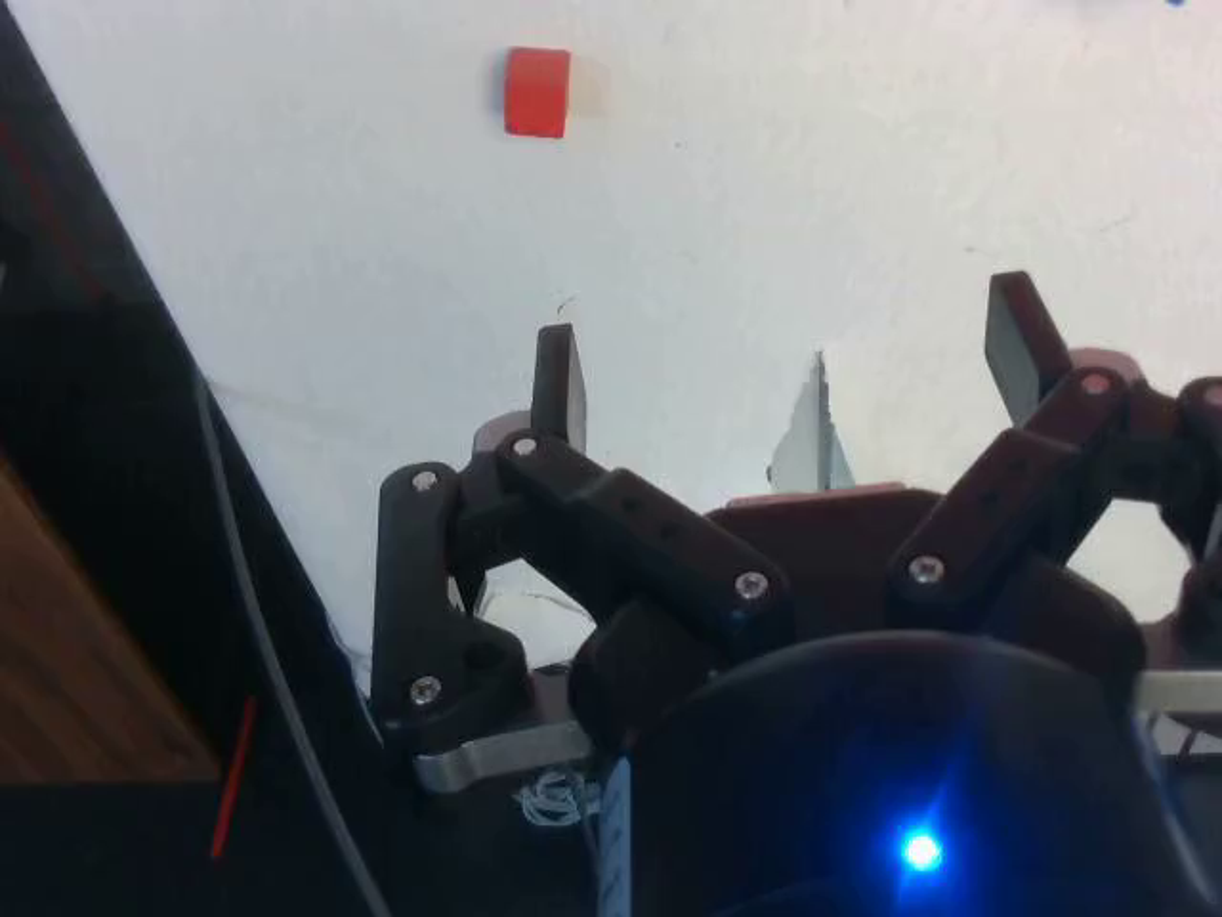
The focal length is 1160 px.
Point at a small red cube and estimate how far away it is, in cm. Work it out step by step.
Pixel: (539, 92)
Opposite edges: (531, 136), (537, 48)
Size in pixels = √((537 − 531)² + (136 − 48)²) = 88 px
Physical size ≈ 3.9 cm
Distance from the camera = focal length × physical size / size in pixels = 1160 × 3.9 / 88 = 51.4 cm
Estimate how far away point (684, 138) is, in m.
0.583
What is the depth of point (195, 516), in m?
1.364
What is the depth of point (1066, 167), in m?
0.591
